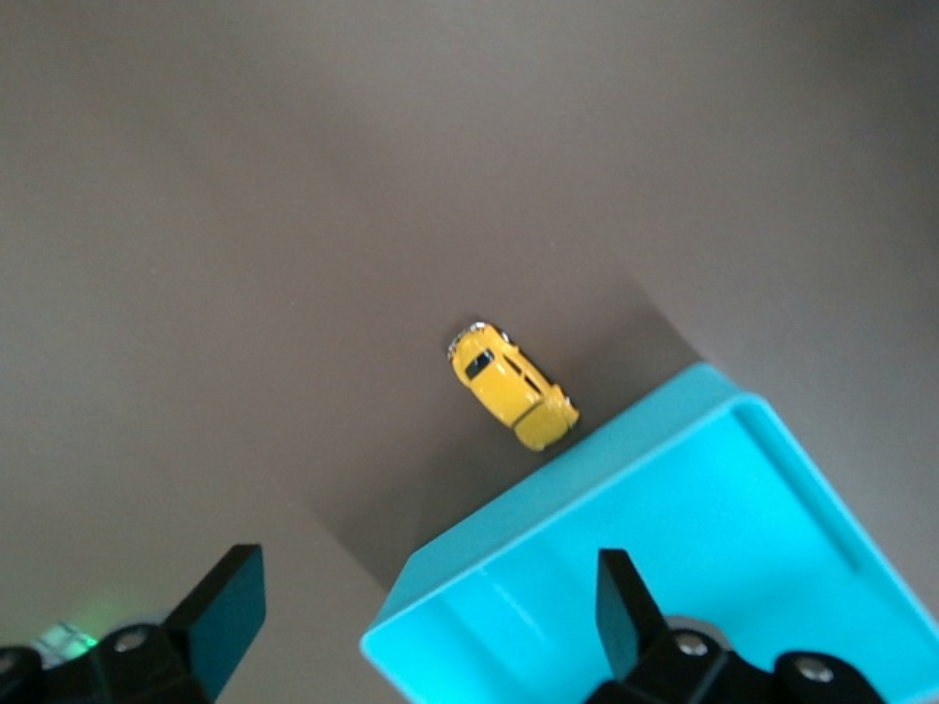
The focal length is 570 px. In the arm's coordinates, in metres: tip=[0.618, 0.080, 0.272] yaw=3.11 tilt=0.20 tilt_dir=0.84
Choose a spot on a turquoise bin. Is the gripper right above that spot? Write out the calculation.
Turquoise bin: pixel (696, 483)
Going straight down, the gripper lands at: (500, 341)
Error right in the picture ≈ 0.154 m
Error up in the picture ≈ -0.116 m
Picture right, in the arm's axes = (cos(yaw), sin(yaw)) = (cos(3.11), sin(3.11)) = (-1.000, 0.032)
Picture up, in the arm's axes = (-sin(yaw), cos(yaw)) = (-0.032, -1.000)
Move = error right × picture right + error up × picture up = 0.154 × (-1.000, 0.032) + (-0.116) × (-0.032, -1.000) = (-0.150, 0.121) m
Target = tip + move = (0.618, 0.080) + (-0.150, 0.121) = (0.468, 0.201) m
Length of the move = √((-0.150)² + 0.121²) = 0.193 m
Lined up (within 0.02 m)? 0.193 ≥ 0.02, so no
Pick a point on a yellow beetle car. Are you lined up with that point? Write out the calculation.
Yellow beetle car: pixel (490, 365)
Going straight down, the gripper lands at: (500, 341)
Error right in the picture ≈ -0.007 m
Error up in the picture ≈ -0.015 m
Picture right, in the arm's axes = (cos(yaw), sin(yaw)) = (cos(3.11), sin(3.11)) = (-1.000, 0.032)
Picture up, in the arm's axes = (-sin(yaw), cos(yaw)) = (-0.032, -1.000)
Move = error right × picture right + error up × picture up = -0.007 × (-1.000, 0.032) + (-0.015) × (-0.032, -1.000) = (0.007, 0.015) m
Target = tip + move = (0.618, 0.080) + (0.007, 0.015) = (0.625, 0.095) m
Length of the move = √(0.007² + 0.015²) = 0.017 m
Lined up (within 0.02 m)? 0.017 < 0.02, so yes
